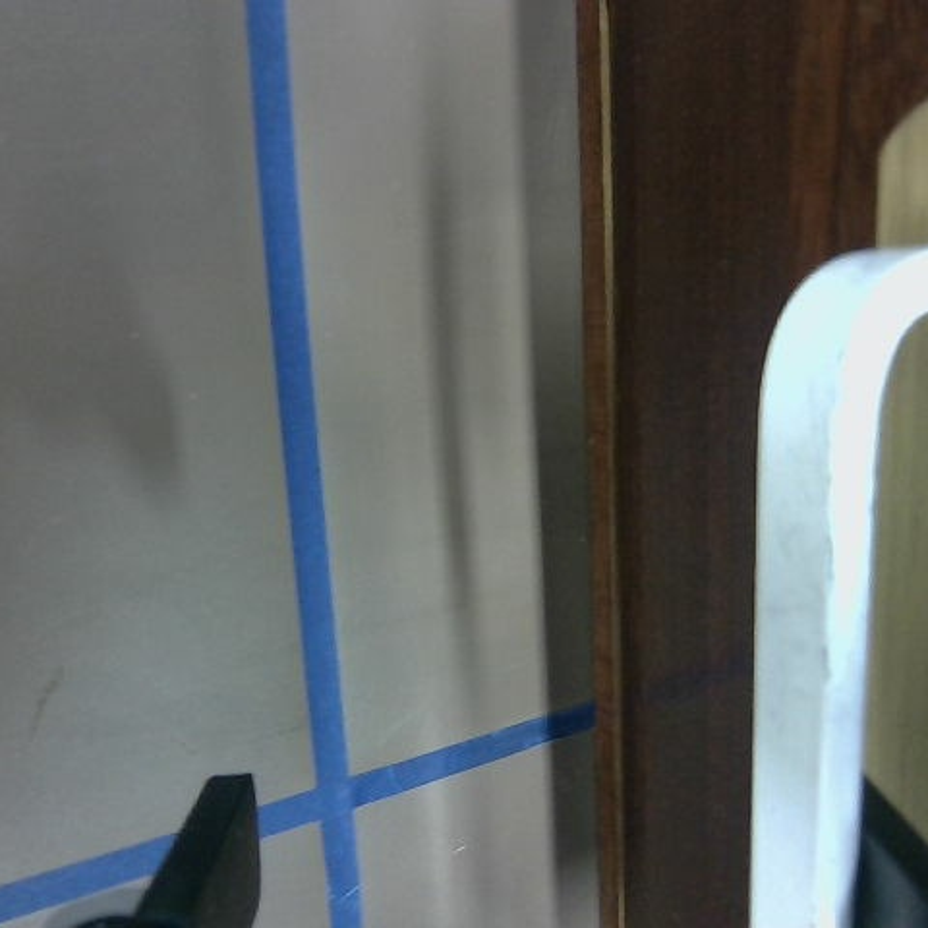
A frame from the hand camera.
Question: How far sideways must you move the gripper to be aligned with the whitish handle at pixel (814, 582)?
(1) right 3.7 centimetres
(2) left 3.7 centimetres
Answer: 1

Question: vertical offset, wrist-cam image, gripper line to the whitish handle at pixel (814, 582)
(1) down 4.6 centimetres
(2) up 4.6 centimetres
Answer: 2

